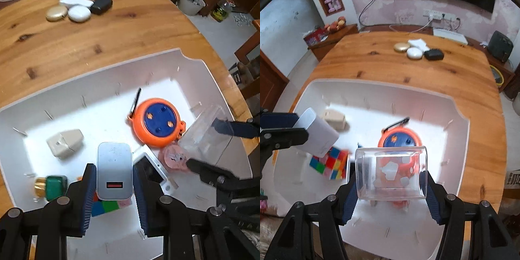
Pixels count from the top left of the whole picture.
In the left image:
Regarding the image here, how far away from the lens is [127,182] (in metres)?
0.122

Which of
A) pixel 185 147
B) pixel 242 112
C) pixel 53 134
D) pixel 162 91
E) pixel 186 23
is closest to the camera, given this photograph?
pixel 185 147

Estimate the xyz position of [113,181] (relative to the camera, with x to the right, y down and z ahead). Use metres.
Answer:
(-0.012, 0.039, 0.121)

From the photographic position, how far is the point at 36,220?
65 millimetres

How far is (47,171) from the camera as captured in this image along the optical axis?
23.0 centimetres

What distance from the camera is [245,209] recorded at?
0.091 metres

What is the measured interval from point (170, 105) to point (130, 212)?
18.1 cm

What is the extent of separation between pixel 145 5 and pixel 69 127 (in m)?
0.369

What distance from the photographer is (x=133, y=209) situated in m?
0.243

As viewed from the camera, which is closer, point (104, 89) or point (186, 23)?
point (104, 89)

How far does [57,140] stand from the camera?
0.187 meters

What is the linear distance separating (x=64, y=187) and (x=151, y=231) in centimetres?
17.5

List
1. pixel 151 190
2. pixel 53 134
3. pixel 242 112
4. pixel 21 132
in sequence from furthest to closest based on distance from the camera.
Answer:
pixel 242 112, pixel 53 134, pixel 21 132, pixel 151 190

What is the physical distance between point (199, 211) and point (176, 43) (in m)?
0.357

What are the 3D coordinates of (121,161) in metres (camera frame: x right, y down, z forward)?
(-0.006, 0.024, 0.124)

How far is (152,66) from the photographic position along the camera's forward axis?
0.236 metres

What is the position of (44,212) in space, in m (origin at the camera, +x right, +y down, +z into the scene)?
(-0.040, 0.040, 0.065)

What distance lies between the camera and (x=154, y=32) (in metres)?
0.329

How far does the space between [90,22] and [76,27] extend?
3.5cm

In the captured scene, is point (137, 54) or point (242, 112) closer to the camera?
point (137, 54)

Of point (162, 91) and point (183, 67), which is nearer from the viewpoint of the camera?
point (183, 67)

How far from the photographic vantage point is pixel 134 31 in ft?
1.050

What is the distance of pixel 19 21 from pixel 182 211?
476 millimetres
